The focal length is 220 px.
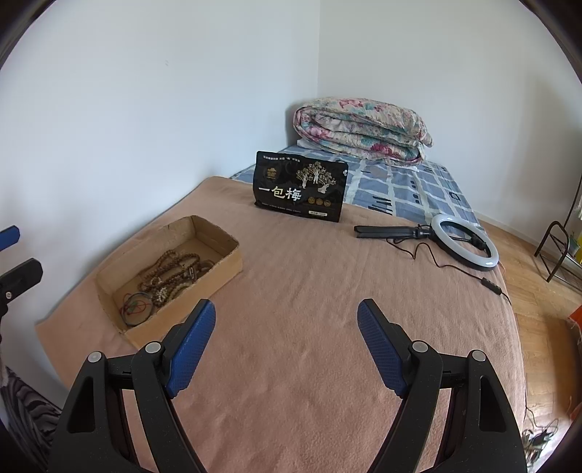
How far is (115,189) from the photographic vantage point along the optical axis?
422 mm

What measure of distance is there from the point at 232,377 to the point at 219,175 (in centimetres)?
70.4

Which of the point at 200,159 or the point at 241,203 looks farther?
the point at 200,159

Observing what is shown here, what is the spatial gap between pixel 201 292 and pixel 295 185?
1.136 feet

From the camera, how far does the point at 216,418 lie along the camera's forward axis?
21.0 cm

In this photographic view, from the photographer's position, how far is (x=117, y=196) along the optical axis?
43.5 centimetres

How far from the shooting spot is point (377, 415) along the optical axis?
211mm

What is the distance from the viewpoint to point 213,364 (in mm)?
273

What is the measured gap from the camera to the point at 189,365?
79 mm

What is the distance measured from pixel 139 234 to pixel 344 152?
1.030 meters

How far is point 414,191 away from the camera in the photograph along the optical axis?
31.43 inches

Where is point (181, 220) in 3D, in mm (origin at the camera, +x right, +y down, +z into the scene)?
(-226, -47, 445)

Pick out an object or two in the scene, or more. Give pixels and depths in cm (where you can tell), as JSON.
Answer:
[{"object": "folded floral quilt", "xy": [364, 127], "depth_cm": 99.2}, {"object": "shallow cardboard box", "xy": [225, 267], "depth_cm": 36.7}, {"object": "black snack bag", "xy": [301, 185], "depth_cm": 54.6}, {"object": "dark bangle", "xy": [136, 309]}, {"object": "ring light", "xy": [464, 239]}, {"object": "pink blanket", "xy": [308, 291], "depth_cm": 38.7}]

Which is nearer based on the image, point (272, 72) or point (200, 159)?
point (200, 159)

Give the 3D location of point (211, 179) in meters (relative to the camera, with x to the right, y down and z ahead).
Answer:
(-0.256, -0.213, 0.719)

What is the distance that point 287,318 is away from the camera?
1.119ft

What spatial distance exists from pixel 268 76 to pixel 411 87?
99.4 cm
